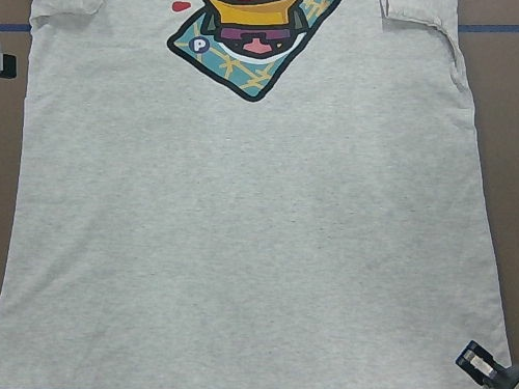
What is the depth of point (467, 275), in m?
0.79
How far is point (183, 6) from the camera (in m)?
0.91
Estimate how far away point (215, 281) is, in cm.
78.9
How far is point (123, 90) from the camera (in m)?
0.86
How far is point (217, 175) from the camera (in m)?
0.83
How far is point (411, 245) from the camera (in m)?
0.80
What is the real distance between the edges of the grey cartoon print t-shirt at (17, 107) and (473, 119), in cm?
53.7
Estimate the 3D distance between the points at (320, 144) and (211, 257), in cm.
18.1
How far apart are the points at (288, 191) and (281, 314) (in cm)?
13.6
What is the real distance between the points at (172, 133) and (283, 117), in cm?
13.2
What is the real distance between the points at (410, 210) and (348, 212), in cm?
7.0
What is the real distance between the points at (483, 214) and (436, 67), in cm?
18.6
